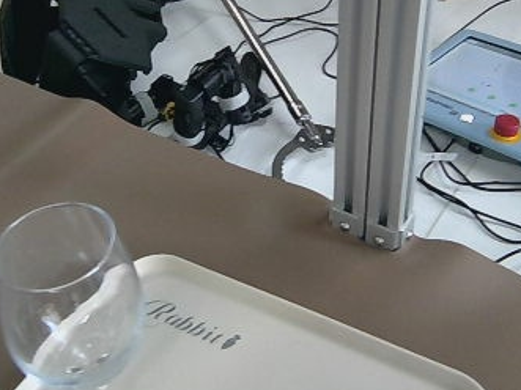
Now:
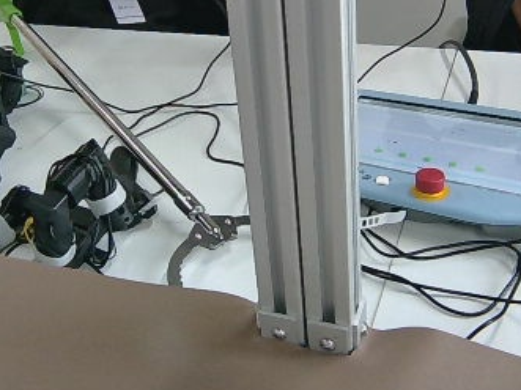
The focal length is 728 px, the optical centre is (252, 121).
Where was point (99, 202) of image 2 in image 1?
[227, 100]
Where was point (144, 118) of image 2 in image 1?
[273, 28]
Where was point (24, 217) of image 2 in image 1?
[166, 101]
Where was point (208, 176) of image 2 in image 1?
[319, 89]
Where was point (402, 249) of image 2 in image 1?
[470, 178]
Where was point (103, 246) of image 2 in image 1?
[224, 134]
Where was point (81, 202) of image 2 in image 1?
[212, 97]
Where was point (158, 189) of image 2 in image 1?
[275, 94]
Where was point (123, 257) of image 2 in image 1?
[239, 146]
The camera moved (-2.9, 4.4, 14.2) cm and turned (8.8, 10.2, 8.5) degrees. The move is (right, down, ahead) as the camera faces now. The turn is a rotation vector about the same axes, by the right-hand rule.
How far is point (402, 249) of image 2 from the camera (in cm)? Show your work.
In image 1: (470, 178)
Lens distortion: small
Without the rotation = (470, 178) rotated by (-8.8, -10.2, -8.5) degrees = (352, 265)
Disparity in x = 352 - 402 = -50 px
Pixels from centre = 352 - 252 = 100 px
Depth = (focal length × move right - pixels from centre × move ahead) / disparity = (728 × (-2.9) - 100 × 14.2) / (-50) = (-2111.2 - 1420) / (-50) = -3531.2 / (-50) = 70.6 cm
